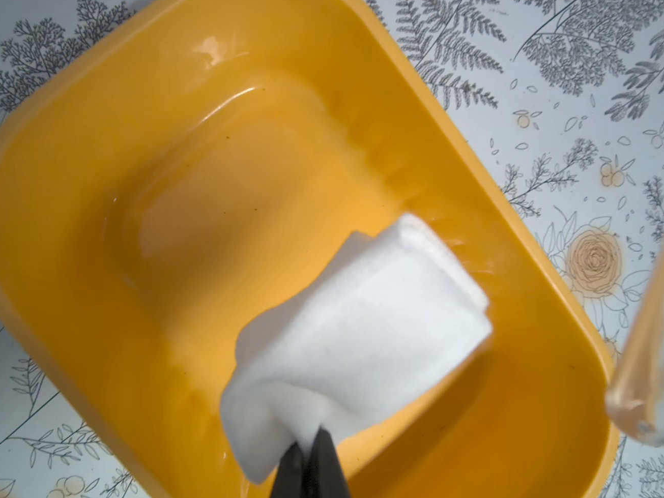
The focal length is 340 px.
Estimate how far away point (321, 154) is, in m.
0.188
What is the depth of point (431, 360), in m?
0.083
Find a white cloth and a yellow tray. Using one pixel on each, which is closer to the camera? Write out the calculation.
White cloth: at (381, 298), depth ≈ 8.0 cm
Yellow tray: at (242, 131), depth ≈ 18.3 cm
Comparison: 8.0 < 18.3
Closer to the camera: white cloth
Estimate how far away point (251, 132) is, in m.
0.184
